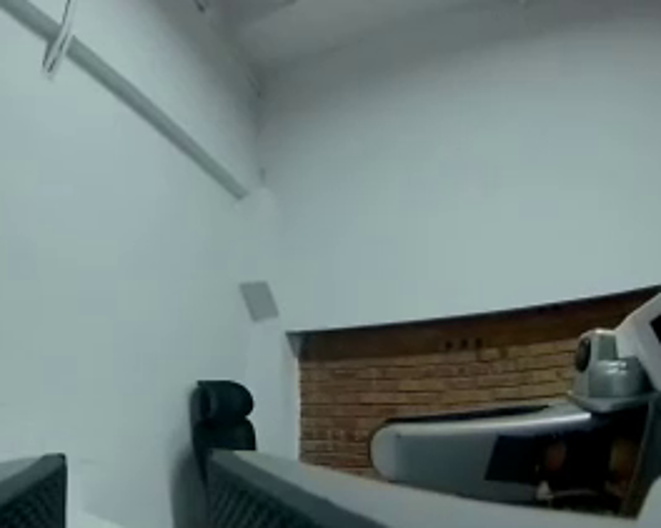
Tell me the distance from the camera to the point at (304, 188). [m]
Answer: 2.18 meters.
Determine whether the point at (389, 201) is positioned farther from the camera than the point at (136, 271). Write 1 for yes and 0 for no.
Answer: 1
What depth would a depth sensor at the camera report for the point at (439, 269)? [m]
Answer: 1.90 meters.
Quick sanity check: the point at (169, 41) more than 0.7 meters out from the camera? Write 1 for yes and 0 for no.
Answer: 1
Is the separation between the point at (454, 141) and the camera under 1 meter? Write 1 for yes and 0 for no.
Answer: 0
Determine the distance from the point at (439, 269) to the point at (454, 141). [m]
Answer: 0.69 meters.
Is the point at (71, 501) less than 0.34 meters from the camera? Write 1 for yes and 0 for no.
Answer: 0
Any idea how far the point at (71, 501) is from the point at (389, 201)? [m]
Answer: 1.88 meters.
